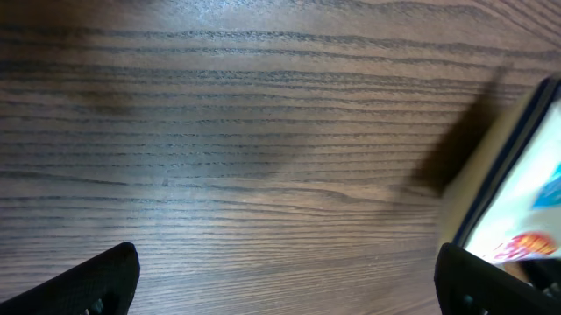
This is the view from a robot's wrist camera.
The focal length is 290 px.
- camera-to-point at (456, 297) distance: 0.081 m
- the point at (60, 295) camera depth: 0.064 m
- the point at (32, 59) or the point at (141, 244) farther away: The point at (141, 244)
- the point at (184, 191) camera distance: 0.148 m
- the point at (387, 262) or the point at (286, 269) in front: The point at (286, 269)
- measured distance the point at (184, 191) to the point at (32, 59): 0.080 m
